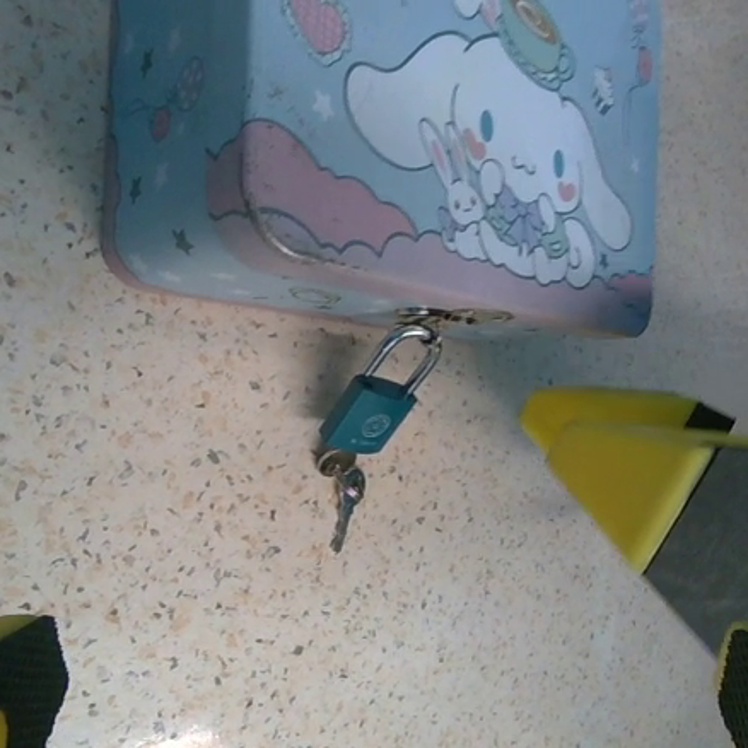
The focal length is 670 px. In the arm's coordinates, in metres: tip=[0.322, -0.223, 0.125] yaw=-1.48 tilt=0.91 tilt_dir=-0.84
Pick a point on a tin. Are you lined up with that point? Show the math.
Tin: at (344, 171)
Spot straight below the gripper: (74, 545)
Error right in the image ~ 0.025 m
Error up in the image ~ 0.085 m
Image right, in the arm's axes = (cos(yaw), sin(yaw)) = (cos(-1.48), sin(-1.48)) = (0.091, -0.996)
Image up, in the arm's axes = (-sin(yaw), cos(yaw)) = (0.996, 0.091)
Move = error right * image right + error up * image up = 0.025 * (0.091, -0.996) + 0.085 * (0.996, 0.091) = (0.087, -0.017) m
Target = tip + move = (0.322, -0.223) + (0.087, -0.017) = (0.409, -0.240) m
Length of the move = sqrt(0.087**2 + (-0.017)**2) = 0.089 m
Lined up (within 0.02 m)? 0.089 >= 0.02, so no
